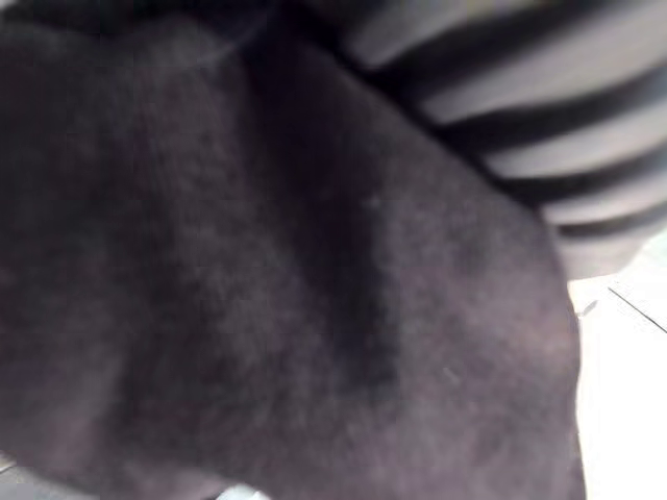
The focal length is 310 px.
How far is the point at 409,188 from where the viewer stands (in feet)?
0.175

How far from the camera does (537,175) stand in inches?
2.37

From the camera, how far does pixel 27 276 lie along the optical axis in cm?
4.1

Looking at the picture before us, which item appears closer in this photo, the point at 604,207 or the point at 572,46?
the point at 572,46

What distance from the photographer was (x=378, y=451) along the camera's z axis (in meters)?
0.056

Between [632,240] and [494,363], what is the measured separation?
0.044 m

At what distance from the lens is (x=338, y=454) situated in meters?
0.054

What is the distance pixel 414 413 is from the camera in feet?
0.186

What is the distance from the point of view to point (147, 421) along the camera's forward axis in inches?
1.97

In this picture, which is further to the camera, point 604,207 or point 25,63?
point 604,207

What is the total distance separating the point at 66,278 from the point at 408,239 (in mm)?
51

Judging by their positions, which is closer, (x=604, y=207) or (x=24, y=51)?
(x=24, y=51)

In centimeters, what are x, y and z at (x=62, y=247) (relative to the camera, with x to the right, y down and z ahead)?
(-3.9, -0.2, 4.4)

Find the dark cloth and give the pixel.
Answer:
(270, 281)

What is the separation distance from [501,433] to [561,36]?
6.5 centimetres

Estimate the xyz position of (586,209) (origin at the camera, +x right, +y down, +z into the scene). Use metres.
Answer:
(0.049, -0.010, 0.064)

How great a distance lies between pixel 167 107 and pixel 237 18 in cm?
1.8

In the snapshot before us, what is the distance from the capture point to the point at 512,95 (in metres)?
0.049
